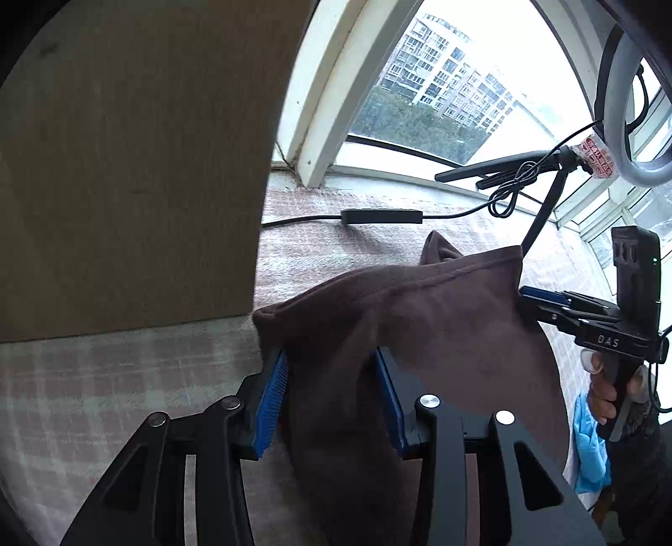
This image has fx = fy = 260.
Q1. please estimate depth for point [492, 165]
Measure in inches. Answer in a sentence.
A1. Point [492, 165] lies at roughly 8.5 inches from the camera.

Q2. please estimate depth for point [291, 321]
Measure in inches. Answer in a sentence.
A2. Point [291, 321] lies at roughly 4.8 inches from the camera.

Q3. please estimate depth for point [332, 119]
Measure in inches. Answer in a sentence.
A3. Point [332, 119] lies at roughly 6.3 inches from the camera.

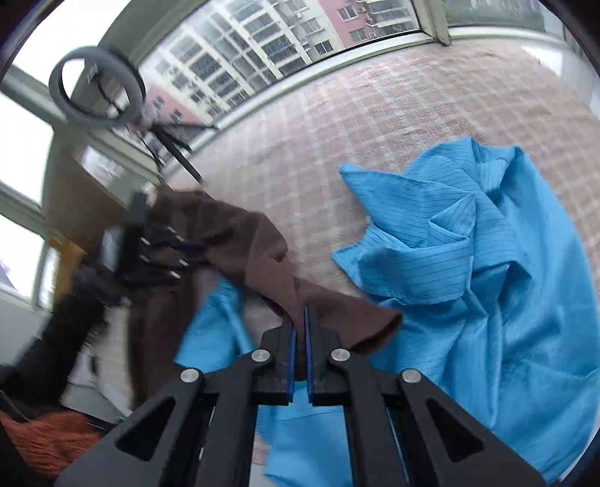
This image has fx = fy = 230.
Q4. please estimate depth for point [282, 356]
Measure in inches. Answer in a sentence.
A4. Point [282, 356] lies at roughly 3.3 inches from the camera.

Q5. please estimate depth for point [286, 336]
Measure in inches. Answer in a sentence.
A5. Point [286, 336] lies at roughly 3.8 inches from the camera.

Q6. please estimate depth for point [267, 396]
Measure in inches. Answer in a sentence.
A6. Point [267, 396] lies at roughly 2.5 inches from the camera.

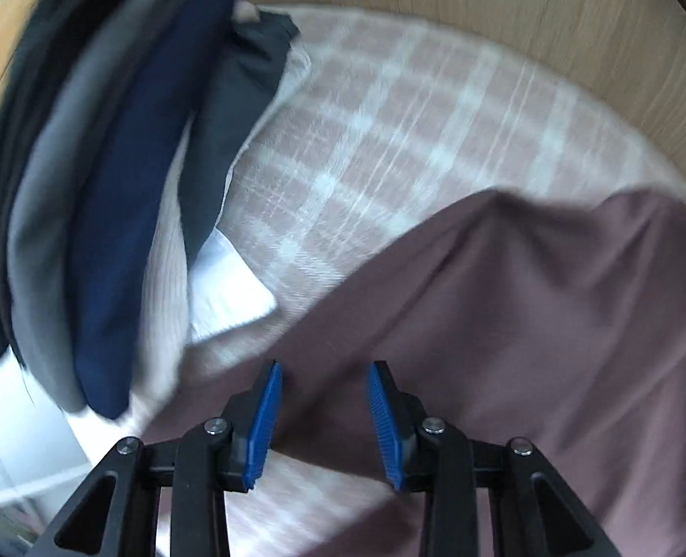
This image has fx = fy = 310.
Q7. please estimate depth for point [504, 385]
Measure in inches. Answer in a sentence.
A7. Point [504, 385] lies at roughly 4.6 inches from the camera.

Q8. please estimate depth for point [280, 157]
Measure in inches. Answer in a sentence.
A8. Point [280, 157] lies at roughly 5.9 inches from the camera.

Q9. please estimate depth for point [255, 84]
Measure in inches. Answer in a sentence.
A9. Point [255, 84] lies at roughly 5.5 inches from the camera.

